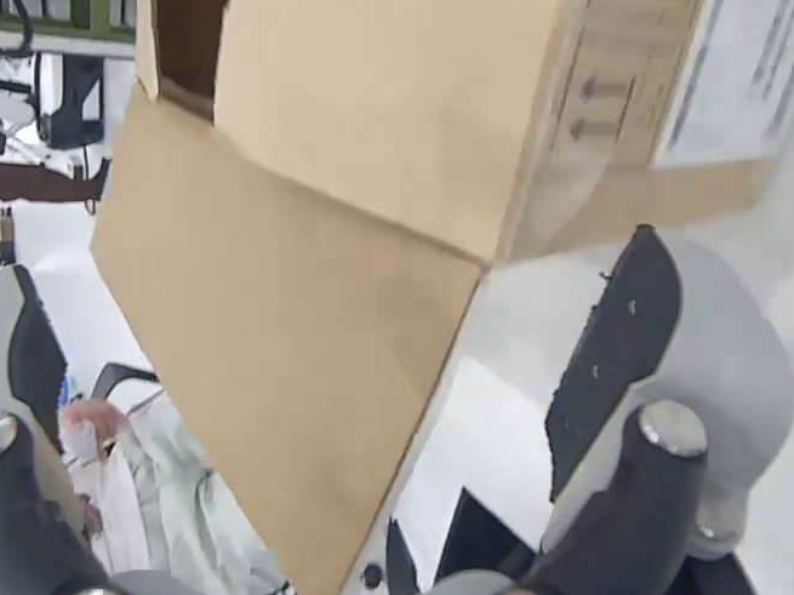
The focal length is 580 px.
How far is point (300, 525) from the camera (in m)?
0.185
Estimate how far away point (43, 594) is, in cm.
6.2
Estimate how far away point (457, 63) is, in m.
0.136
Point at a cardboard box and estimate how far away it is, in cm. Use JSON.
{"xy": [455, 7], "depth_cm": 13.3}
